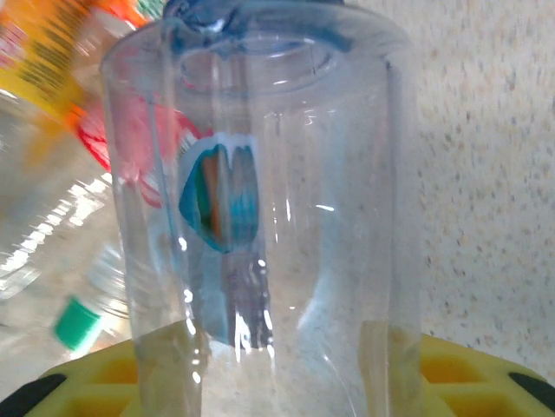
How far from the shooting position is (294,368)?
170mm

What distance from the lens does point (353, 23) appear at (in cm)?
20.4

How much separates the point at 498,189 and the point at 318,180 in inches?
3.56

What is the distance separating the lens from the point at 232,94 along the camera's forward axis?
0.648 feet

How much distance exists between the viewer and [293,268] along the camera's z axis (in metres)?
0.181

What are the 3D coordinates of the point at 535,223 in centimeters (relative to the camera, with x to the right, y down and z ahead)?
(12.4, 0.6, 16.2)

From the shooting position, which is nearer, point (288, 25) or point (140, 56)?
point (140, 56)

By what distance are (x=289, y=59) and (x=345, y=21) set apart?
0.042 meters

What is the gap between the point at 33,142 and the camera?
0.653 feet

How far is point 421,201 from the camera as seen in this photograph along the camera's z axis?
176 mm

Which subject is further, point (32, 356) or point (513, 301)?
point (32, 356)

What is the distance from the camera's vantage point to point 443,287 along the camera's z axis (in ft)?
0.540

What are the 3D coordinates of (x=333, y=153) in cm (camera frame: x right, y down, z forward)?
(3.0, -3.3, 18.9)

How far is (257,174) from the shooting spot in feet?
0.622

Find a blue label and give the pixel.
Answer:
(240, 204)

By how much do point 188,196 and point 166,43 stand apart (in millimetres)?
88

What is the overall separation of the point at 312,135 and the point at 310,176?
0.079 feet

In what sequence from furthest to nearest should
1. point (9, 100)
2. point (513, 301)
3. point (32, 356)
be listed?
point (32, 356) > point (9, 100) > point (513, 301)
